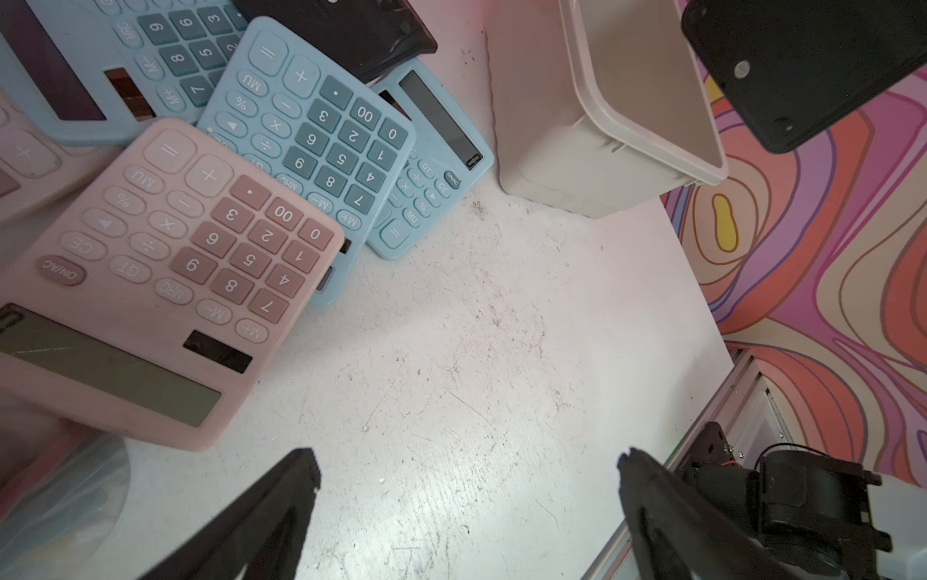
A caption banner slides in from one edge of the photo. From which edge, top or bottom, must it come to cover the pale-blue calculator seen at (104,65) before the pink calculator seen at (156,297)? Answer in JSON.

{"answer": "top"}

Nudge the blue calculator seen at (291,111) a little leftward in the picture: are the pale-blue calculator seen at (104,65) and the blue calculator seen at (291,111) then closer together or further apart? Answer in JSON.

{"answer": "closer together"}

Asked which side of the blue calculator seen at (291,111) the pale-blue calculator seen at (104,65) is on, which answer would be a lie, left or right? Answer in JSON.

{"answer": "right"}

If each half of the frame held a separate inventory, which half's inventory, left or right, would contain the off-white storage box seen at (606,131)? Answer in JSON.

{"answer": "right"}

